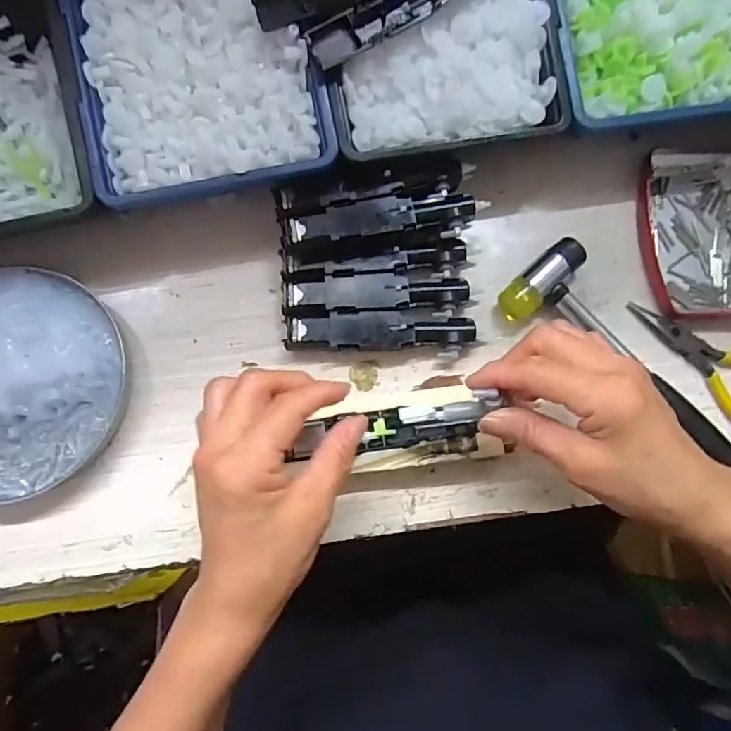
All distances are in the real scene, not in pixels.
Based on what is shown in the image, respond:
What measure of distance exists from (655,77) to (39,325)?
16.24 inches

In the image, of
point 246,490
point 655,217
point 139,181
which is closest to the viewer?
point 246,490

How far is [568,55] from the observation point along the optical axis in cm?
32.5

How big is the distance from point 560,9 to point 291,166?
195 millimetres

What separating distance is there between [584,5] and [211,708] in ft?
1.450

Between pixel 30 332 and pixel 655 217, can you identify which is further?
pixel 655 217

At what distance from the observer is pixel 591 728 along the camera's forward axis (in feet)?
0.875

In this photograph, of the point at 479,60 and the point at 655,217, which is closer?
the point at 479,60

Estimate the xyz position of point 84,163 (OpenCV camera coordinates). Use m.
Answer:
(-0.167, -0.120, 0.313)

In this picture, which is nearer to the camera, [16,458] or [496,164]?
[16,458]

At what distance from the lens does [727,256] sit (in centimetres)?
36.2

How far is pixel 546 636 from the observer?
1.280 feet

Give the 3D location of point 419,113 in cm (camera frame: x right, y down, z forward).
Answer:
(3.3, -15.5, 32.4)

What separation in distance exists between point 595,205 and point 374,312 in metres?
0.178

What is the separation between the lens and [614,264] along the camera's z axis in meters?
0.358

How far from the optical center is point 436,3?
308 mm

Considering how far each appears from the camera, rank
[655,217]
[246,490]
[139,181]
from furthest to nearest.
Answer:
[655,217] → [139,181] → [246,490]

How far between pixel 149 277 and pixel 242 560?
0.214 m

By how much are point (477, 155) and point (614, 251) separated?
0.116m

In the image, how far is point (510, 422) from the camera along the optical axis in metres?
0.264

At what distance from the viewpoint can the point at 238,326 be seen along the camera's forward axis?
0.352 meters

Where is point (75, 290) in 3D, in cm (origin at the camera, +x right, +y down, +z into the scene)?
(-18.7, -4.8, 33.9)

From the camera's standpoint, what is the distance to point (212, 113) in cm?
31.8
